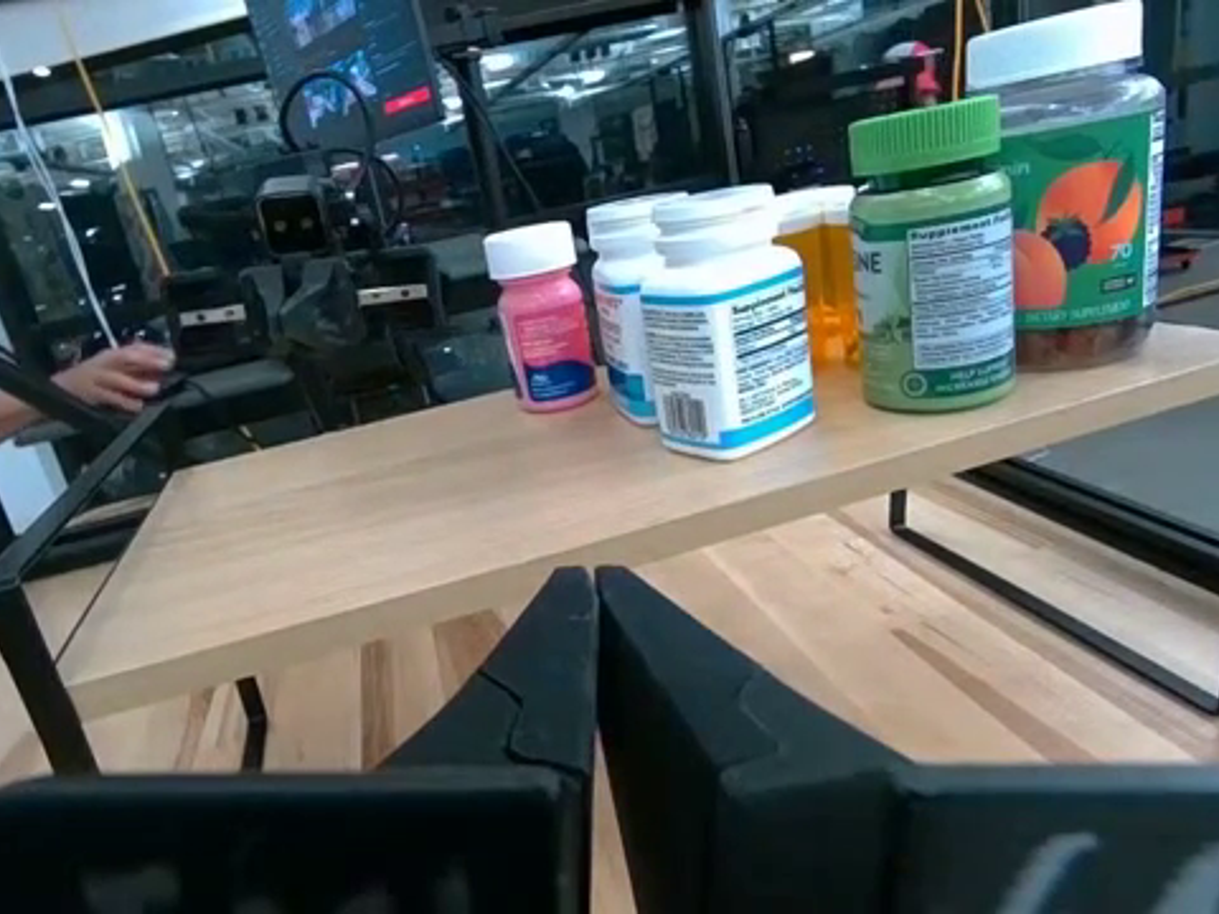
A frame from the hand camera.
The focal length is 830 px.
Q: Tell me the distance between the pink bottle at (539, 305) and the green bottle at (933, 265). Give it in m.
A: around 0.156 m
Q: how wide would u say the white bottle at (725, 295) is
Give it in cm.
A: around 5.3 cm
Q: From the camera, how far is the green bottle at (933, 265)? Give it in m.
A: around 0.260 m
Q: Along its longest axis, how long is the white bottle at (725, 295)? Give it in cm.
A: around 8.5 cm
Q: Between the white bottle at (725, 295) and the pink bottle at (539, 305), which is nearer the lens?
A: the white bottle
